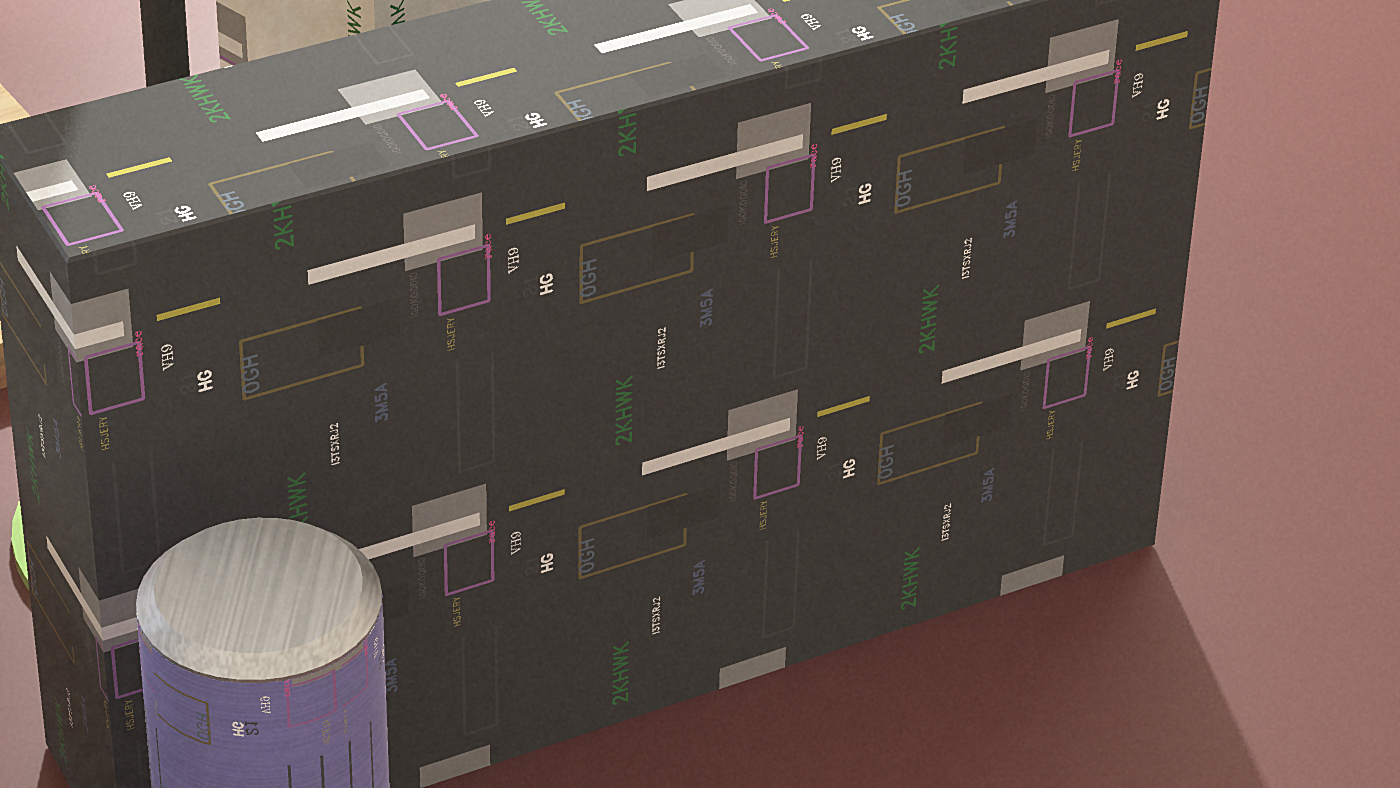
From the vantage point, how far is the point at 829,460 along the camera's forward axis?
100.2cm

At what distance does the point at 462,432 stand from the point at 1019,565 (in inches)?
7.51

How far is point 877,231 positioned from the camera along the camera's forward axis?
964mm

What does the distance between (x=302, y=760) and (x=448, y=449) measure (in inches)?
4.30

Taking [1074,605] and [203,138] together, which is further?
[1074,605]

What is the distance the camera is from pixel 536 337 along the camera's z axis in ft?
3.055

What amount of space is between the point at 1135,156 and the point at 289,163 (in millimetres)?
227

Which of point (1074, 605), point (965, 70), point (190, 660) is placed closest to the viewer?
point (190, 660)

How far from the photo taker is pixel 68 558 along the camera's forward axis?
930mm

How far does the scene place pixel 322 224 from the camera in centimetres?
88.2

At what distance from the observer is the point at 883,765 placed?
101.1 centimetres

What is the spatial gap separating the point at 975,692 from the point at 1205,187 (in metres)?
0.247

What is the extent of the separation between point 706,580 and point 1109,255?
0.132 meters

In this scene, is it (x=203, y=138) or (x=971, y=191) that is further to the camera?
(x=971, y=191)

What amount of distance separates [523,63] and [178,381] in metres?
0.110

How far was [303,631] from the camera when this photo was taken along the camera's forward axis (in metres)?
0.845

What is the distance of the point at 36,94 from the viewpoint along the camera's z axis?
124.5 centimetres

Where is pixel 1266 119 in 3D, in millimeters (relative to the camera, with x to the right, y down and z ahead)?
(178, -86, 1249)

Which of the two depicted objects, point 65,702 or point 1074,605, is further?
point 1074,605

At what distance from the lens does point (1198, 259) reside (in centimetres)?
118.9

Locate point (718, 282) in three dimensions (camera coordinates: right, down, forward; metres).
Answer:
(0.004, -0.027, 0.949)

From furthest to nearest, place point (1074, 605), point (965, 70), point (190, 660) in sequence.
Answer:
1. point (1074, 605)
2. point (965, 70)
3. point (190, 660)

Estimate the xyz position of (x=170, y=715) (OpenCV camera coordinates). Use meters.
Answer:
(-0.114, 0.069, 0.854)
